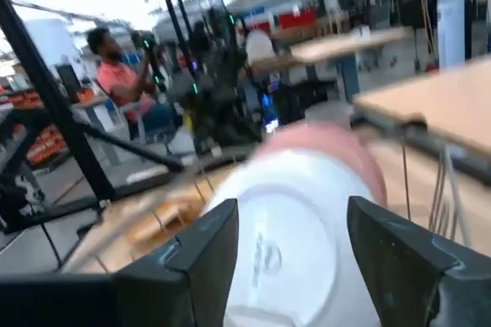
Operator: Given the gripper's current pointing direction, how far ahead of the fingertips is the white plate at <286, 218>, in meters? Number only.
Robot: 0.156
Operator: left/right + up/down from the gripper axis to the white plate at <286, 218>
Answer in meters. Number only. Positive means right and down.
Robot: 0.006, 0.096
